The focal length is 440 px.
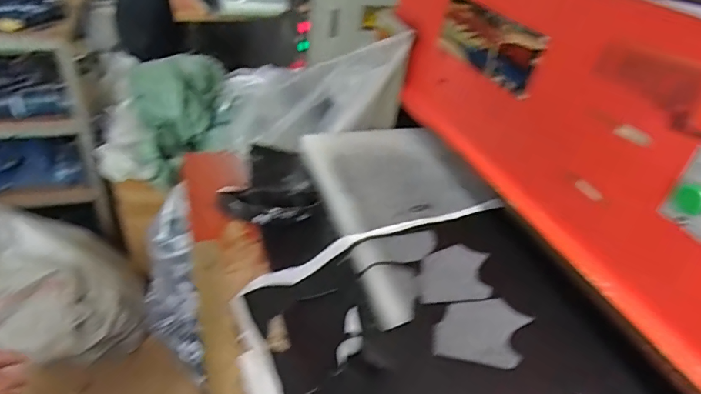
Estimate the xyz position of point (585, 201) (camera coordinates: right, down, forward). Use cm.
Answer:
(36.6, 0.7, 69.2)

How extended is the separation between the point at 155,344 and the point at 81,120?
2.712 feet

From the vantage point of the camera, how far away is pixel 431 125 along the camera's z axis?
3.234ft

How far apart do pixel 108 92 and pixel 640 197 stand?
67.52 inches

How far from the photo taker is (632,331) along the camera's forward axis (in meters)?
0.557

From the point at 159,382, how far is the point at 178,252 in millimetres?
755

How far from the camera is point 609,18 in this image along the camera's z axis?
596 millimetres

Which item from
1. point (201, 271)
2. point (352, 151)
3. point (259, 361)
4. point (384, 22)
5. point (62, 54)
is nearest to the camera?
point (259, 361)

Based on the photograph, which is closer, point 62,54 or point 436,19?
point 436,19

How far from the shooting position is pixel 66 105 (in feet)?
4.755

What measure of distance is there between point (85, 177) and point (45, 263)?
1.463 ft

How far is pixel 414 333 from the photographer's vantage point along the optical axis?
582 mm

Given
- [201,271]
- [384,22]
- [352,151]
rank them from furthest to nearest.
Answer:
[384,22] → [352,151] → [201,271]

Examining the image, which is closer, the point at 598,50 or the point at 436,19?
the point at 598,50

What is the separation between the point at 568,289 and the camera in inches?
26.53

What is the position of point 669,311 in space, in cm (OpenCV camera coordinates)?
(43.5, 15.6, 60.7)

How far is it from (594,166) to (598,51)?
167 millimetres

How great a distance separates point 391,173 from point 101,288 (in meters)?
1.165

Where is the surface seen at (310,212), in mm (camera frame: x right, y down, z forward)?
(-68, 26, 765)

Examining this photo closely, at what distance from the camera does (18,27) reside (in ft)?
4.079

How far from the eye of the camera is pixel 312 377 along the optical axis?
0.531 m

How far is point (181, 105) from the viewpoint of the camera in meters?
1.582
